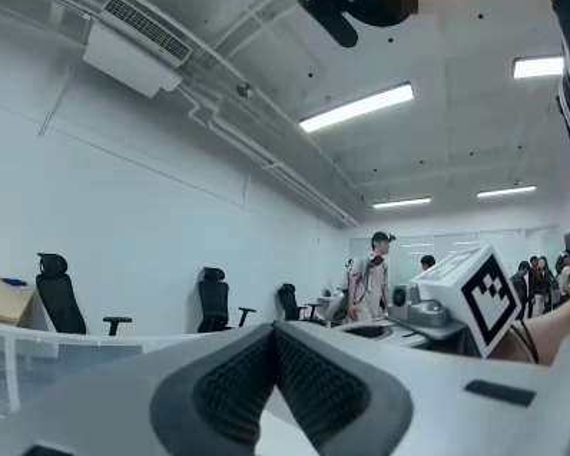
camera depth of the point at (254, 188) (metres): 3.28
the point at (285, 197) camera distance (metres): 3.90
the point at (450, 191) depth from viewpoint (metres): 4.55
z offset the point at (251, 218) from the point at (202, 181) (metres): 0.63
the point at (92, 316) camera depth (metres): 1.50
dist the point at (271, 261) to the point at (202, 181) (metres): 1.67
